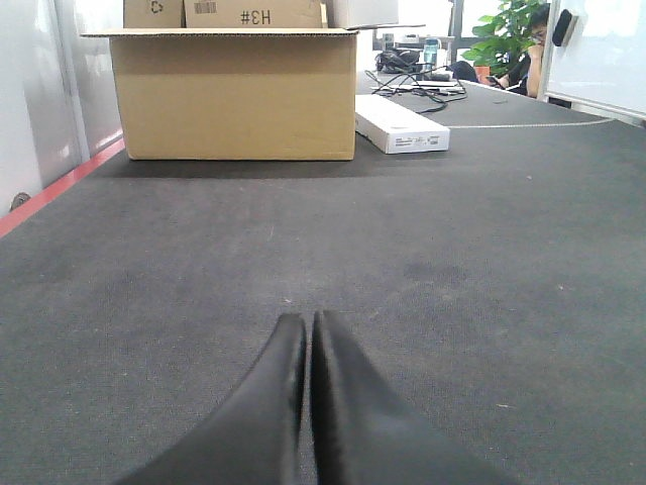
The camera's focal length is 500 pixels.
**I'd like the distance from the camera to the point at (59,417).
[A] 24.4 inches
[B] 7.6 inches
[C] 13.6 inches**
C

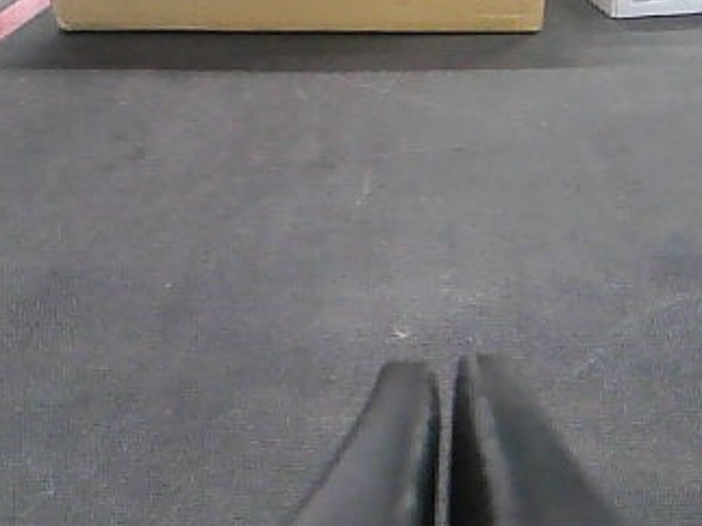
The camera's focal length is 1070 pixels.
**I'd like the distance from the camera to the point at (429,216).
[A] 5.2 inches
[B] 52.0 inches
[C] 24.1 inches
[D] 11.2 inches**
C

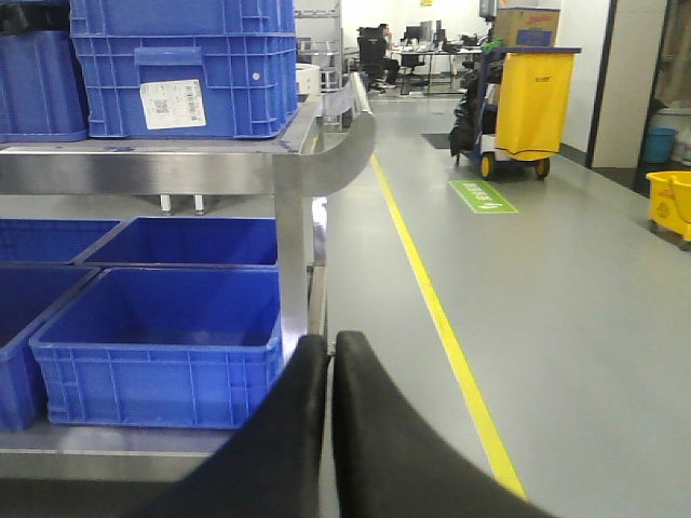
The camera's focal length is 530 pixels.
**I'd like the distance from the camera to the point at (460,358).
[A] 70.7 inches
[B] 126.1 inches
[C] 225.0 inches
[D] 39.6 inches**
A

